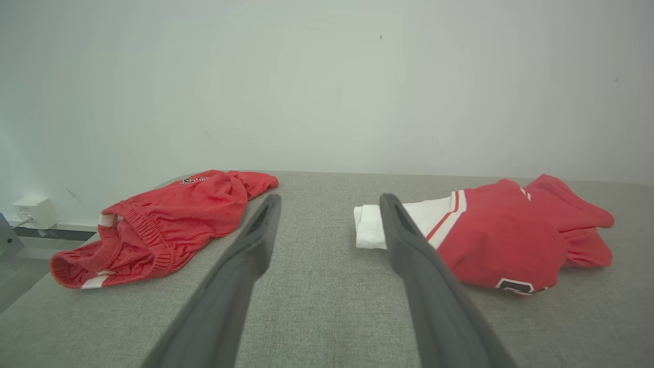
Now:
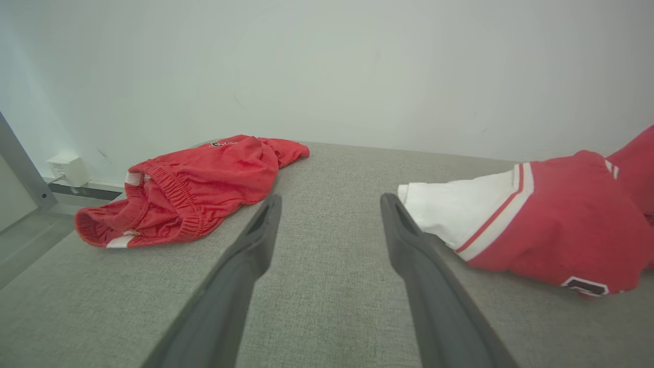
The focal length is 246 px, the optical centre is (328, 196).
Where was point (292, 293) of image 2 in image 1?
[260, 316]
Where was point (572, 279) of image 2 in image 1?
[503, 280]
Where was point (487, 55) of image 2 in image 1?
[434, 86]
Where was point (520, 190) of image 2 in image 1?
[455, 210]
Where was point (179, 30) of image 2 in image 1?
[150, 73]
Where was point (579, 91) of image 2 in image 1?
[517, 112]
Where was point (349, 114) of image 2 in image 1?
[317, 143]
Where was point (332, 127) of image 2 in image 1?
[301, 155]
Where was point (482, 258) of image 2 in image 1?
hidden
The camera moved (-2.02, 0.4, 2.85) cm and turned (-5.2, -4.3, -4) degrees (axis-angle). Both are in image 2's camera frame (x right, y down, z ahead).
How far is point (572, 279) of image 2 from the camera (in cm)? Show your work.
Same point in image 1: (503, 280)
Lens distortion: too large to triangulate
Depth by eye ≈ 17.6 cm
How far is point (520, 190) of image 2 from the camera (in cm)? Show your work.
Same point in image 1: (455, 210)
Lens distortion: small
Without the rotation = (455, 210) rotated by (5.2, 4.3, 4) degrees = (478, 198)
Disparity in x = 478 - 520 = -42 px
Pixels from centre = 478 - 328 = 150 px
Depth = (focal length × move right - pixels from centre × move ahead) / disparity = (246 × (-2.02) - 150 × 2.85) / (-42) = (-496.92 - 427.5) / (-42) = -924.42 / (-42) = 22.0 cm
